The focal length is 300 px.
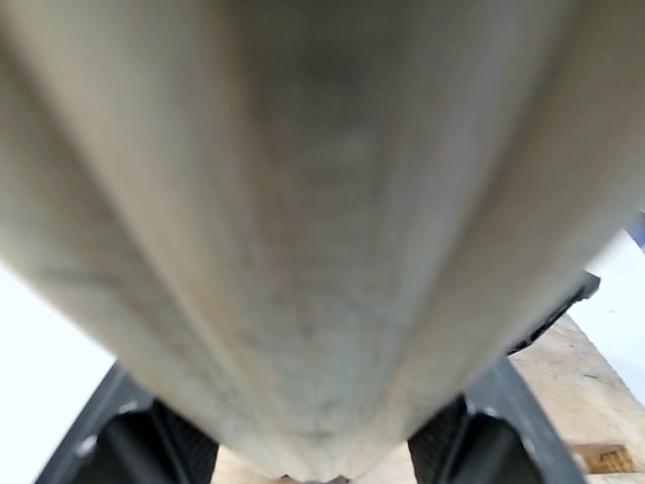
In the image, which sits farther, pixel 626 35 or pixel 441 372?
pixel 441 372

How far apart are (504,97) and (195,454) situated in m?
0.081

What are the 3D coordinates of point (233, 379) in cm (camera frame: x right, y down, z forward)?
(-1.6, 2.2, 5.5)

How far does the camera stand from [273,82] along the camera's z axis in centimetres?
3.3

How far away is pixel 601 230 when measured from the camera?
1.74 inches

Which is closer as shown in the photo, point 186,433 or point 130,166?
point 130,166

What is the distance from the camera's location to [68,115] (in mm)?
36

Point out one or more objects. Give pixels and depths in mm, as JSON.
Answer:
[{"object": "leg", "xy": [323, 253], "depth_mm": 41}]

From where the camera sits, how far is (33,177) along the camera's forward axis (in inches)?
1.47

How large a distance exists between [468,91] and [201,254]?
0.127ft

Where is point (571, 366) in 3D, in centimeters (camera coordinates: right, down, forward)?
(14.8, 6.5, 18.0)

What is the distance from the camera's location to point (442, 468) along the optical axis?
6.1cm

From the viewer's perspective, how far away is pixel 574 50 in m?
0.033

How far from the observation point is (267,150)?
35mm

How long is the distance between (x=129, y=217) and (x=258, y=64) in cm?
2.5

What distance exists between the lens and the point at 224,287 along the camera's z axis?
0.045 metres

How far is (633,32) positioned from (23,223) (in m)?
0.076
